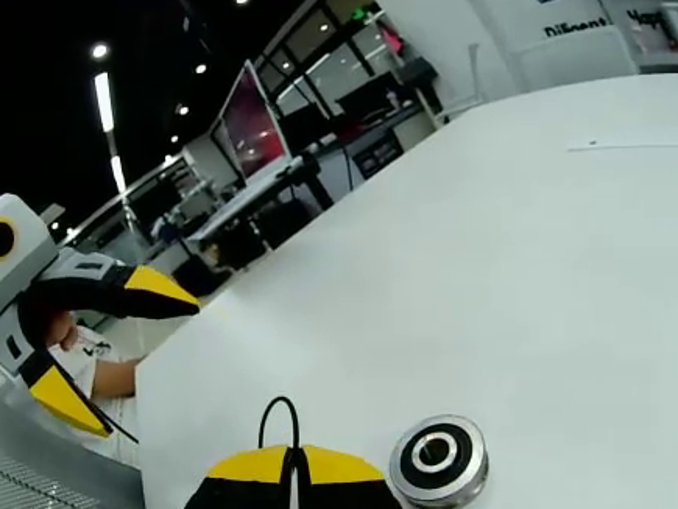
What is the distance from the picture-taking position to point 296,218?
2365 millimetres

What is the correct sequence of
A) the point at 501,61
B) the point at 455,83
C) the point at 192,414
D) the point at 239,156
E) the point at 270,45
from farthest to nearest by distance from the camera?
the point at 270,45, the point at 455,83, the point at 501,61, the point at 239,156, the point at 192,414

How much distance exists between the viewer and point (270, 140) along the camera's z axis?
2.117 feet

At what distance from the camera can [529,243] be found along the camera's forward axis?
231mm

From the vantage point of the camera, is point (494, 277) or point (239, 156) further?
point (239, 156)

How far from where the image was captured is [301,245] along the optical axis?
1.721 feet

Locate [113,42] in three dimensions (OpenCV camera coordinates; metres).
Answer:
(-1.726, -1.803, 1.782)

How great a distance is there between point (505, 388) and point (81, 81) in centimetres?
330.7

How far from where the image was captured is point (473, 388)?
15.2 cm

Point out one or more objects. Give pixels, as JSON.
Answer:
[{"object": "thin rubber ring", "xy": [267, 424]}]

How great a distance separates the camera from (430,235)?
329 millimetres

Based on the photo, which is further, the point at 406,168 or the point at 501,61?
the point at 501,61

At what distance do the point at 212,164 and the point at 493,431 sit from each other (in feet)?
16.423

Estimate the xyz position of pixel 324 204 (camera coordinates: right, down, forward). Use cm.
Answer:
(-3.3, -12.2, 80.0)

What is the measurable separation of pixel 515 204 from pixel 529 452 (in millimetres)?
249

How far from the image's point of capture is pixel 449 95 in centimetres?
202.0

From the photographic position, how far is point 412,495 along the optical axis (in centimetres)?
10.1

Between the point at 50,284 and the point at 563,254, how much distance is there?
0.360m
